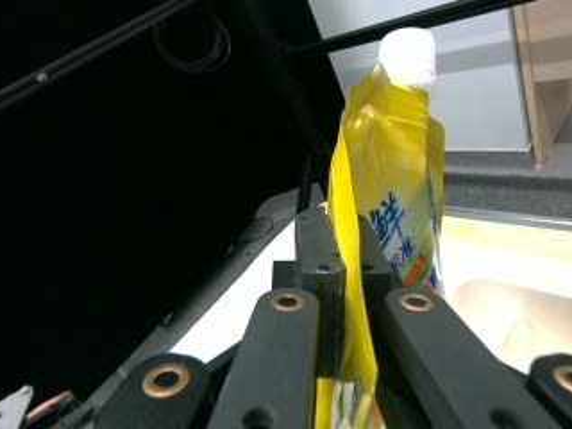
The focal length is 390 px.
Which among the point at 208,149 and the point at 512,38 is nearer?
the point at 512,38

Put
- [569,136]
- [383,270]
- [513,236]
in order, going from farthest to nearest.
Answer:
[569,136] > [513,236] > [383,270]

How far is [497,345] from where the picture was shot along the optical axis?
13.19 inches

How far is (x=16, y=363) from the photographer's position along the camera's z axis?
119.7cm

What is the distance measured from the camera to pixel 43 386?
126.3 centimetres

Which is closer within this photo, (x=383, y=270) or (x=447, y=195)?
(x=383, y=270)

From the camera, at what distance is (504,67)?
123.5 cm

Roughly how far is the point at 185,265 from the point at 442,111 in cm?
114.8

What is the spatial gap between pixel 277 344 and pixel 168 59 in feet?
4.530

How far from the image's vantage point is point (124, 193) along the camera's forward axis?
1284mm

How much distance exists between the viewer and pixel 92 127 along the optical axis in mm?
1180

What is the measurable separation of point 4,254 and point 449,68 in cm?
152.5

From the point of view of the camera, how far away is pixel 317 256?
0.088 metres

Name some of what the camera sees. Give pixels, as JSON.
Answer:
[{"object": "white cap", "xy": [408, 56]}]

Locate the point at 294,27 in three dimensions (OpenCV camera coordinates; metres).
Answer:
(0.029, -0.646, 1.337)

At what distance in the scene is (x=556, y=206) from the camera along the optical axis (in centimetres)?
121.9

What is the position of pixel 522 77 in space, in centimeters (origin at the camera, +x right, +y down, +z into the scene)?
(76.4, -44.1, 122.7)

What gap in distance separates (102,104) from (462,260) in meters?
1.129
